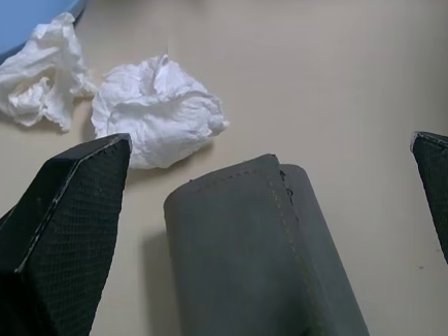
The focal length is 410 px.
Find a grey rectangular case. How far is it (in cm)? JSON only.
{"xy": [260, 265], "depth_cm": 13.0}
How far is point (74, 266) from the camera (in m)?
0.07
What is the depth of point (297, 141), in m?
0.20
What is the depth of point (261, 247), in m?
0.13
